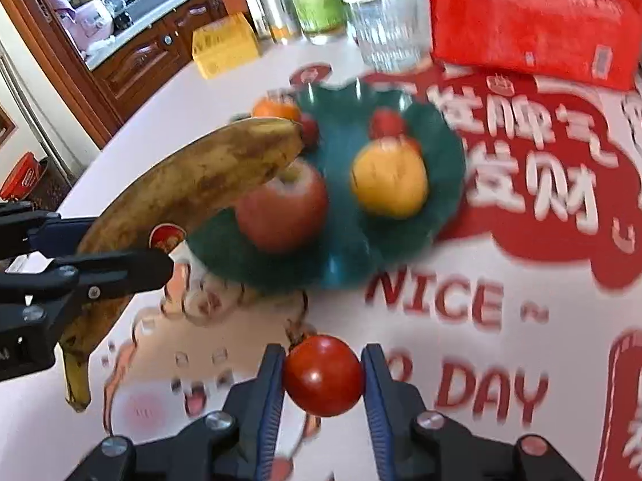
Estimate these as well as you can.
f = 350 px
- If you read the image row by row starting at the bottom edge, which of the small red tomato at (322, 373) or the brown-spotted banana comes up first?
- the small red tomato
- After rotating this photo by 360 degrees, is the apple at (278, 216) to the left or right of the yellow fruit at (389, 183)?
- left
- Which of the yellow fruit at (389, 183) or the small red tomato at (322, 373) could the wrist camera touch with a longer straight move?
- the yellow fruit
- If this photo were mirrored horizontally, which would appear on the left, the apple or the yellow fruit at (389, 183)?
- the yellow fruit
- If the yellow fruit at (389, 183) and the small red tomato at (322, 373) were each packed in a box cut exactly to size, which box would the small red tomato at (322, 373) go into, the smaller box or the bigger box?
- the smaller box
